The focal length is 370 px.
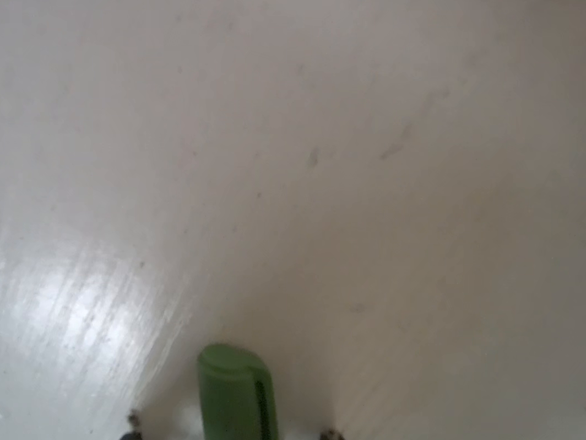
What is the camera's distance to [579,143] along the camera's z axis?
0.278ft

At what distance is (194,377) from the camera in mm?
87

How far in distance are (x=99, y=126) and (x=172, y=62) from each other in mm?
18

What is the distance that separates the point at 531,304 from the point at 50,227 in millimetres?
108

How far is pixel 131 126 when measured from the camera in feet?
0.228

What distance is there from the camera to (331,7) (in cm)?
7.1

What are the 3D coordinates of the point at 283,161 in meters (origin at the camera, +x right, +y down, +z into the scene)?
(-0.002, -0.011, 0.076)

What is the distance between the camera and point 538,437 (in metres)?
0.103

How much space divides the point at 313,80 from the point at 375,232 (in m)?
0.032

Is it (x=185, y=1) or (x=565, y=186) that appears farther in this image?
(x=565, y=186)

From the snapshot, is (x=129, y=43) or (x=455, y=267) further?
(x=455, y=267)

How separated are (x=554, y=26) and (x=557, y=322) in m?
0.059

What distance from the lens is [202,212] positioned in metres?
0.076

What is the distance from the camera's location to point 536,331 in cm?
9.5

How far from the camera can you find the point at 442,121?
7.9cm

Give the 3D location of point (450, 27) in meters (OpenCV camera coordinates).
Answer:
(0.027, -0.032, 0.075)

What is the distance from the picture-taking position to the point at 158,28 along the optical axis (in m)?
0.066

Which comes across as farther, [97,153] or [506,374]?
[506,374]

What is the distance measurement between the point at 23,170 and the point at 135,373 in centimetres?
5.1

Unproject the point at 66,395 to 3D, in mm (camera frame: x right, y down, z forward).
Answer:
(-57, 41, 83)

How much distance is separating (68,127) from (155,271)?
3.3 cm
